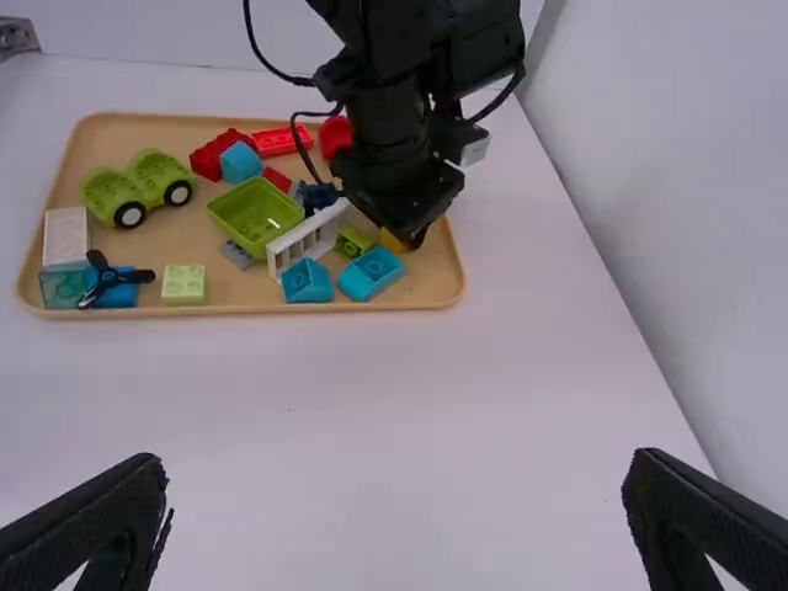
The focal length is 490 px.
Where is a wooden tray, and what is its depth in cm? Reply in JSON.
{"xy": [176, 237], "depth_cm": 44.6}
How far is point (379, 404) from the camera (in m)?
0.387
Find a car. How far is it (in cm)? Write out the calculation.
Position in the image: (121, 200)
Edge pixels: (88, 208), (187, 170)
Span in pixels = sqrt((187 - 88)**2 + (208 - 170)**2) = 106 px
True span ~ 9.3 cm
Distance from the camera = focal length * true span / span in pixels = 490 * 9.3 / 106 = 43.0 cm
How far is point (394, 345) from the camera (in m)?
0.423
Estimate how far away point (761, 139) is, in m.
0.389
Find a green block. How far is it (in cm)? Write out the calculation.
Position in the image: (185, 280)
Edge pixels: (163, 285), (205, 285)
Span in pixels = 205 - 163 = 42 px
True span ~ 3.2 cm
Distance from the camera = focal length * true span / span in pixels = 490 * 3.2 / 42 = 37.3 cm
